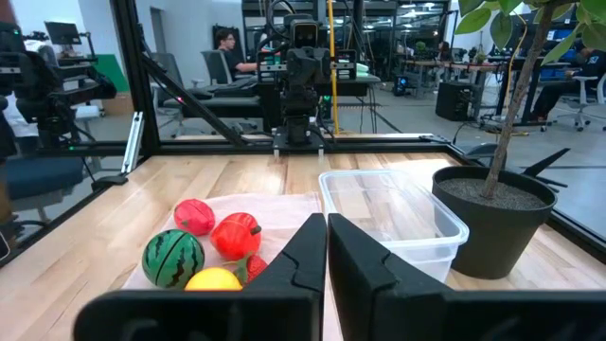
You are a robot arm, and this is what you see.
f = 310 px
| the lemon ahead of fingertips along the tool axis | 13.6 centimeters |
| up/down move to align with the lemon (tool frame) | down 13.6 centimeters |
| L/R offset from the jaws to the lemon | left 9.0 centimeters |
